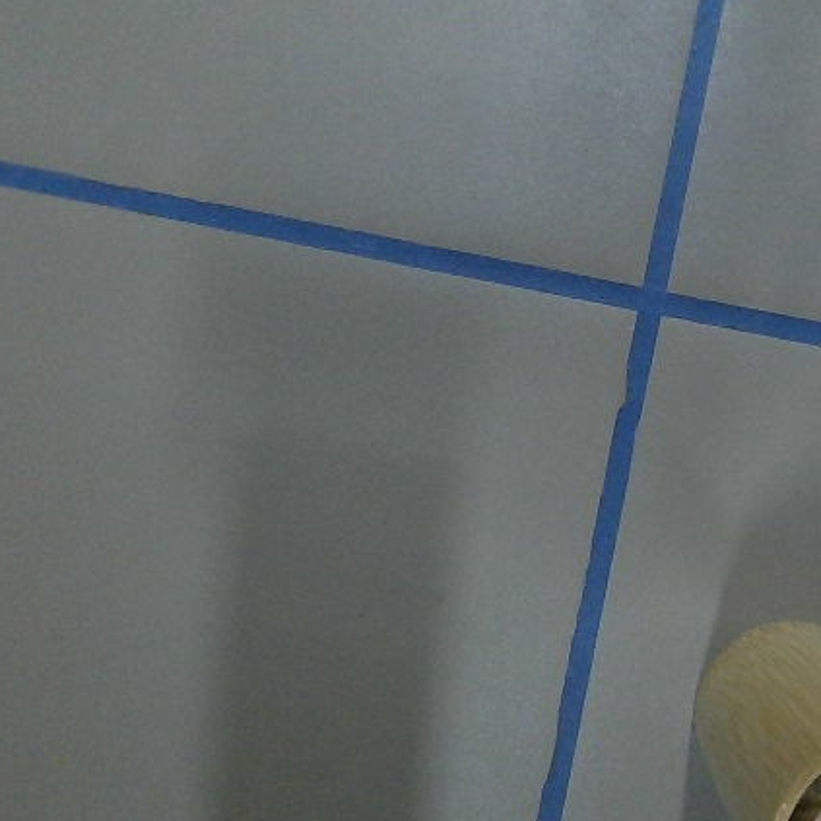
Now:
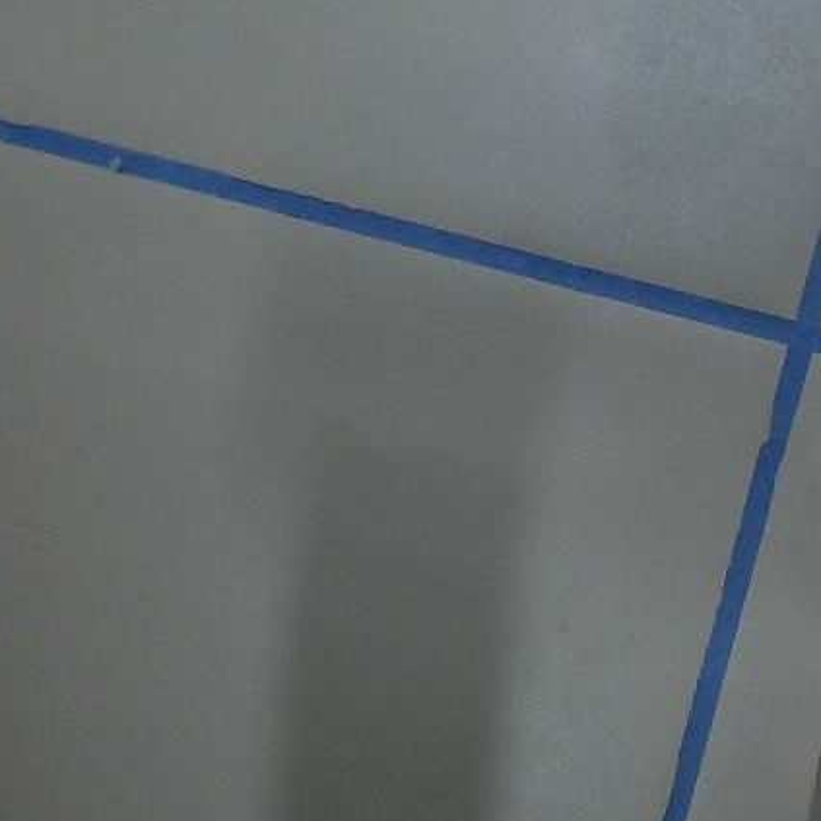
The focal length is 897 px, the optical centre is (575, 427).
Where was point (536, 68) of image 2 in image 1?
[376, 57]
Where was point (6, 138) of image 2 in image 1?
out of view
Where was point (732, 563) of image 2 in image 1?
[597, 525]
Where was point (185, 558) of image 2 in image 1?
[60, 557]
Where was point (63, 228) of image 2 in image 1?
out of view
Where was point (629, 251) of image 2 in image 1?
[478, 229]
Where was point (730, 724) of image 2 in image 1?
[606, 680]
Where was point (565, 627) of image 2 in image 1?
[440, 598]
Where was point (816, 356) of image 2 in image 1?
[664, 319]
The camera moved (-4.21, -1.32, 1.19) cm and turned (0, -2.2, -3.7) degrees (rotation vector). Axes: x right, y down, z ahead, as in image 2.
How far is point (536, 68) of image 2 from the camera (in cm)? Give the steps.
In image 1: (376, 57)
Lens distortion: small
Without the rotation = (376, 57) rotated by (0, 2.2, 3.7) degrees = (436, 49)
Shift in x = 436 - 536 = -100 px
Pixels from centre = 436 - 575 = -139 px
Depth = (focal length * move right - pixels from centre * move ahead) / shift = (897 * (-4.21) - (-139) * 1.19) / (-100) = (-3776.37 - (-165.41)) / (-100) = -3610.96 / (-100) = 36.1 cm
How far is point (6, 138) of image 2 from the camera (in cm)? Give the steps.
In image 1: out of view, so can't triangulate
Estimated depth ~ 36.5 cm
